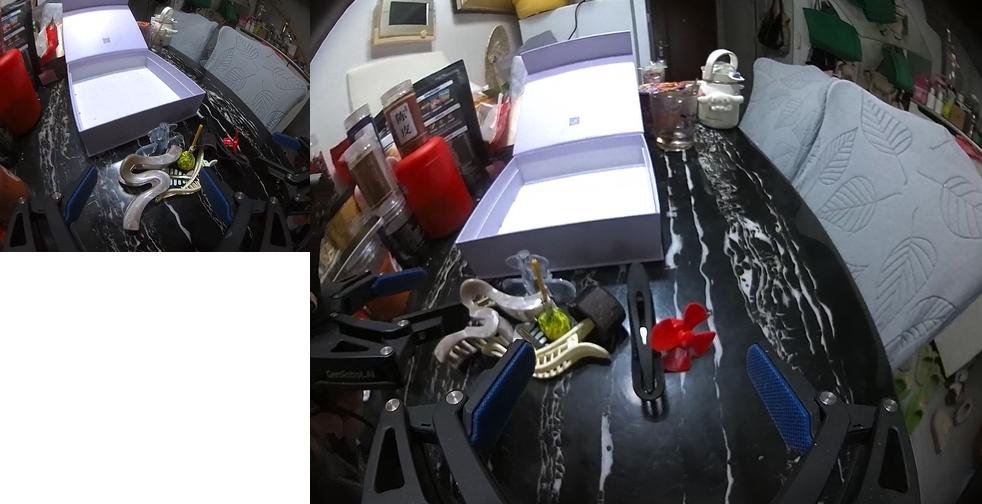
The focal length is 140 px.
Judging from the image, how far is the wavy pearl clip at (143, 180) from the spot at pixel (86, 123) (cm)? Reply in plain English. Measured point to point, the wavy pearl clip at (143, 180) and the spot at pixel (86, 123) are 14.4 centimeters apart.
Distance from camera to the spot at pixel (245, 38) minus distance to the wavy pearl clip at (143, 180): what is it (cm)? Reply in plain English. Subtracting the depth of the wavy pearl clip at (143, 180) from that of the spot at pixel (245, 38) gives 26.0 centimeters.
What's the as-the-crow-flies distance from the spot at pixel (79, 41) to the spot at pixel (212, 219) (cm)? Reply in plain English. distance from the spot at pixel (79, 41) to the spot at pixel (212, 219) is roughly 45.5 centimeters
